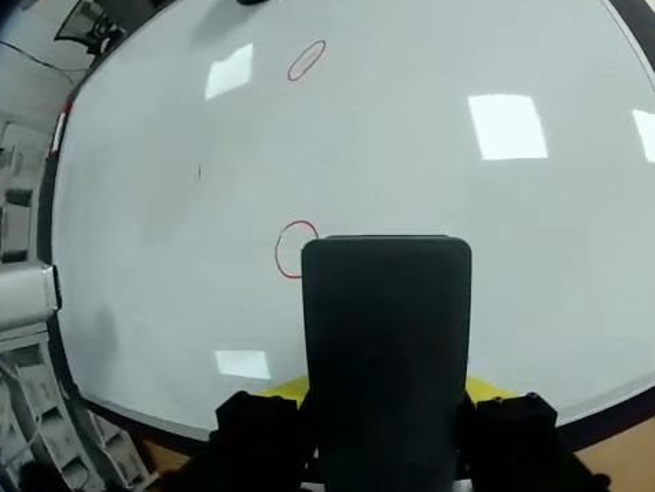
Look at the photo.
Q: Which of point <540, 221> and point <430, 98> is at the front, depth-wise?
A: point <540, 221>
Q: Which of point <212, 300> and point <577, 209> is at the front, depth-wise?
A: point <577, 209>
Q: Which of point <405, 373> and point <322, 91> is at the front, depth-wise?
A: point <405, 373>
